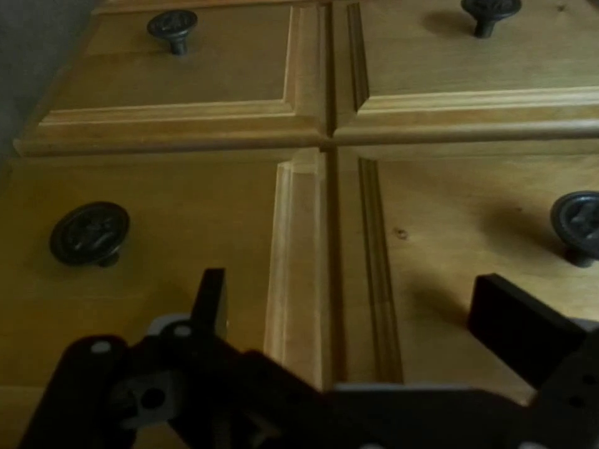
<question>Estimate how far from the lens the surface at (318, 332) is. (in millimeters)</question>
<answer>163</answer>
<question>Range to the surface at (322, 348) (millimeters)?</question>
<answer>159</answer>
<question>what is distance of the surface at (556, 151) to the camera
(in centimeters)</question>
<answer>21.7</answer>
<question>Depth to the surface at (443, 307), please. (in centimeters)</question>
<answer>16.5</answer>
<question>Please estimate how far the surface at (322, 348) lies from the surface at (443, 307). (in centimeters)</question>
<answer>4.5</answer>
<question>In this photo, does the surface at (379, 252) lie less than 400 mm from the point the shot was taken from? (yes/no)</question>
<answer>yes</answer>
